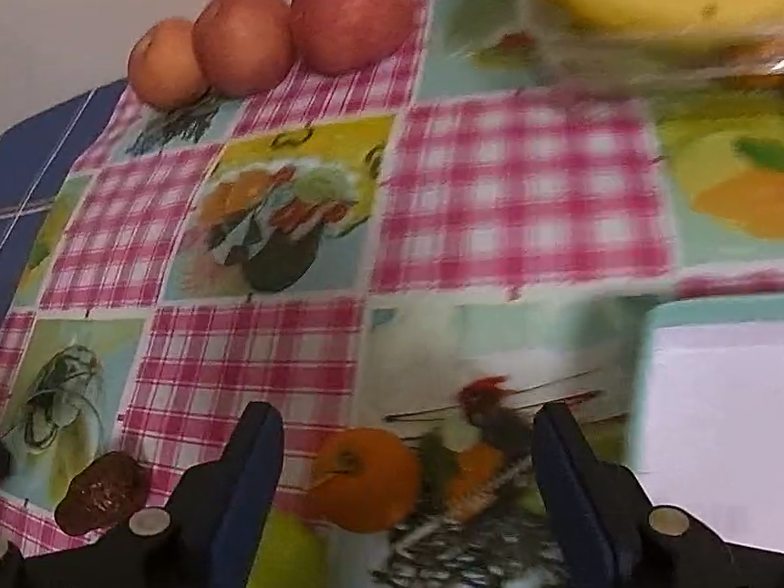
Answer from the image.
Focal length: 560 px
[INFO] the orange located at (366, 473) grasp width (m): 0.03
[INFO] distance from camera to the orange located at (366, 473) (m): 0.16
